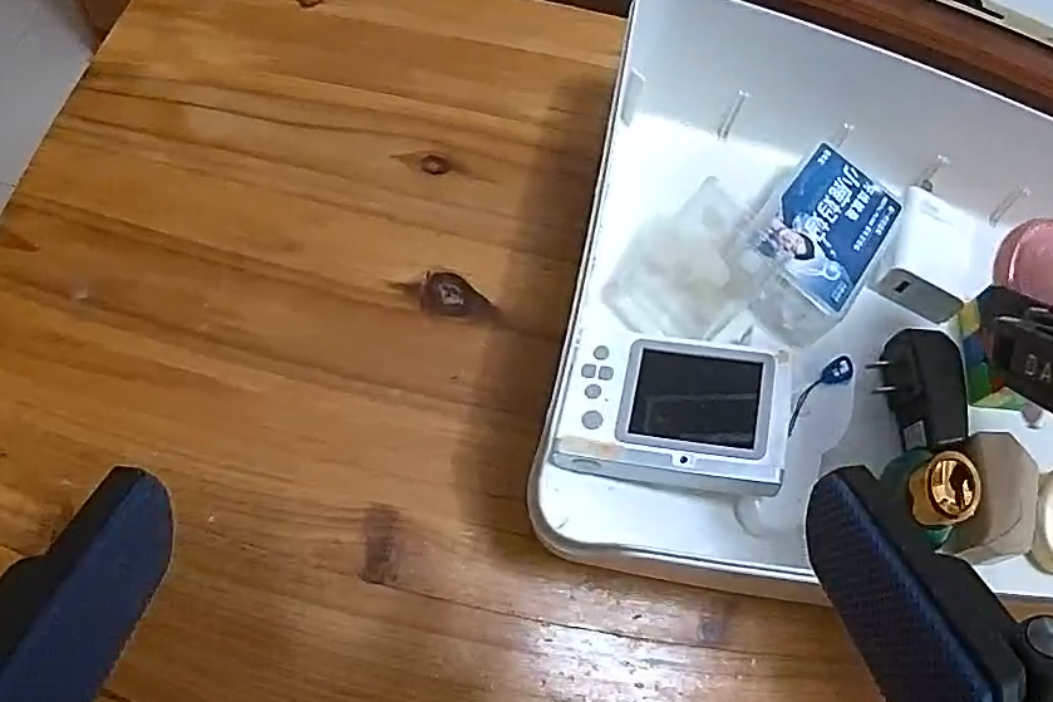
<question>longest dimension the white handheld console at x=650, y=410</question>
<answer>About 8.6 centimeters</answer>
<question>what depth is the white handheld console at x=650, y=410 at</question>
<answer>About 27.8 centimeters</answer>
